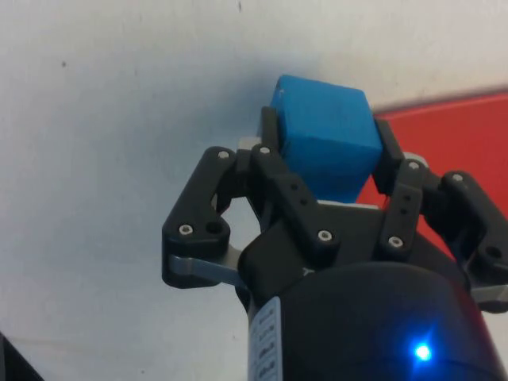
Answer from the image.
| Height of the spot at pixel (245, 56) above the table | 0.00 m |
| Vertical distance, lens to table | 0.27 m |
